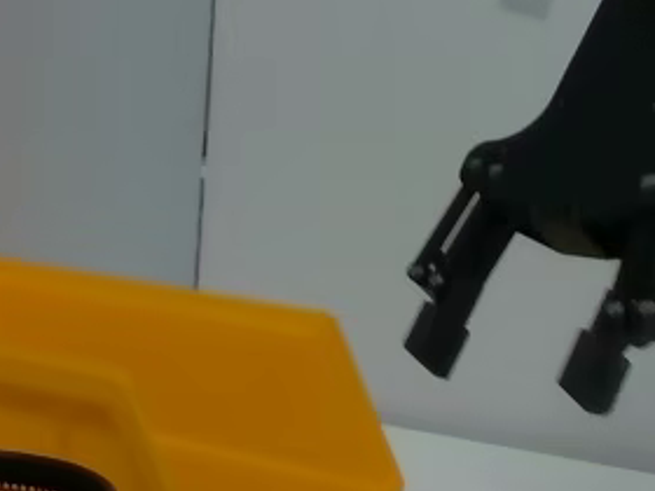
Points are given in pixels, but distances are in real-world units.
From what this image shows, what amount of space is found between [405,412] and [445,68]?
0.695 feet

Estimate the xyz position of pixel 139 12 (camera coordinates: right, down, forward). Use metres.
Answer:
(-0.107, -0.133, 0.803)

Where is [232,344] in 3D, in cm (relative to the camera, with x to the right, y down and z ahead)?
(-3.7, 3.9, 56.3)

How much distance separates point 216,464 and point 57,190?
0.24 m

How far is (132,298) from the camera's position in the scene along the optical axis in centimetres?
58.5

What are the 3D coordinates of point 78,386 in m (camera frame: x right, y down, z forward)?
(-0.076, 0.043, 0.436)

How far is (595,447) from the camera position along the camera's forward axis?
0.84 m

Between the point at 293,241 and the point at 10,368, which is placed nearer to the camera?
the point at 10,368

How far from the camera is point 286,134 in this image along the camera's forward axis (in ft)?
2.88

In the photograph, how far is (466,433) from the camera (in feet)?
2.84

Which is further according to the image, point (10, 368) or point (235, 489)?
point (235, 489)

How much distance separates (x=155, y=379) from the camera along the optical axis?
581mm

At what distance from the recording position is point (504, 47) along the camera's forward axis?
828 millimetres

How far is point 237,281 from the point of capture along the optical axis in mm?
904

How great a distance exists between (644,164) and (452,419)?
1.426 ft

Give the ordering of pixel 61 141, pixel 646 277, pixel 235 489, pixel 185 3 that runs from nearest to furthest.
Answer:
1. pixel 646 277
2. pixel 235 489
3. pixel 61 141
4. pixel 185 3

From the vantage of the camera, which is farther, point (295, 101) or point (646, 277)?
point (295, 101)

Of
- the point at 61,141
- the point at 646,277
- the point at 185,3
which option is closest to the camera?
the point at 646,277

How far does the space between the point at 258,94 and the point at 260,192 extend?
62 millimetres

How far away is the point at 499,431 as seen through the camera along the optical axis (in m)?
0.86

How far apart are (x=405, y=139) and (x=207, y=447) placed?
13.11 inches

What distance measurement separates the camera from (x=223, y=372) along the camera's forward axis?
1.858 ft

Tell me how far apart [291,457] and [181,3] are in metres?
0.38
